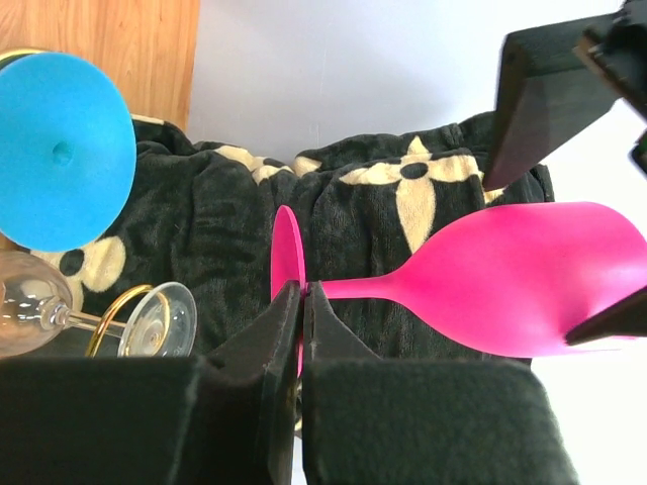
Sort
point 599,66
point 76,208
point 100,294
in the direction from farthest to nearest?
point 100,294, point 76,208, point 599,66

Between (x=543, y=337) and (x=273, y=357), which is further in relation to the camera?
(x=543, y=337)

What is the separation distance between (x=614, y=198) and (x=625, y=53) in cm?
49.8

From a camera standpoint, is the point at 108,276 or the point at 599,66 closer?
the point at 599,66

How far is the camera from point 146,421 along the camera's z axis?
0.099 ft

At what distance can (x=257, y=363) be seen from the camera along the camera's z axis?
75mm

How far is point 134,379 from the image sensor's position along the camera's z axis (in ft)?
0.106

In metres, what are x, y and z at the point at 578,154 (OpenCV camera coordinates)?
(0.354, -0.118, 0.534)

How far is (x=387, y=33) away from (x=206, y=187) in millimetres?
400

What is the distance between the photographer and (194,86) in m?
0.683

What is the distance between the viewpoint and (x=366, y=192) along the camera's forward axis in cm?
38.9

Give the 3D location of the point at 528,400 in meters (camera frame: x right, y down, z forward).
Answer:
(0.017, 0.013, 0.031)

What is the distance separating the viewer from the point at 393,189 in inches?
15.26

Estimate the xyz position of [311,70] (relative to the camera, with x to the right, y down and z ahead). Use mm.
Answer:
(-14, -274, 632)

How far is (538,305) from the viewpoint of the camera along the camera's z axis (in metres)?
0.166

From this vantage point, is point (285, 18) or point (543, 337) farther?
point (285, 18)

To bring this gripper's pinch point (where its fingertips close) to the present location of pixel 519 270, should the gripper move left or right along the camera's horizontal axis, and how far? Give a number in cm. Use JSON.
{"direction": "right", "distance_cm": 9.3}

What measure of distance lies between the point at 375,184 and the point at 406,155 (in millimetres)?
98

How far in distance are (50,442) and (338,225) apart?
350 mm

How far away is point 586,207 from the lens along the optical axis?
0.194 metres

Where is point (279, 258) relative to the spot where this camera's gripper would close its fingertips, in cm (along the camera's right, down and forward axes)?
(-1.2, -1.1, 3.2)

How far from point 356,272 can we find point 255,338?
27.2 centimetres

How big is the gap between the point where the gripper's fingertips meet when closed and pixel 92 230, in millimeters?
97

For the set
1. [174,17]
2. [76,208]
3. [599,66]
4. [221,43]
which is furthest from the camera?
[221,43]

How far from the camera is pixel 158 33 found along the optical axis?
584 millimetres

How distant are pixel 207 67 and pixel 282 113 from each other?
0.534 ft

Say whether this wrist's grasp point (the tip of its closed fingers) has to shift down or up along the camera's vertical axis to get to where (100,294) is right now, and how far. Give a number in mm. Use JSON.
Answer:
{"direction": "down", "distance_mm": 30}
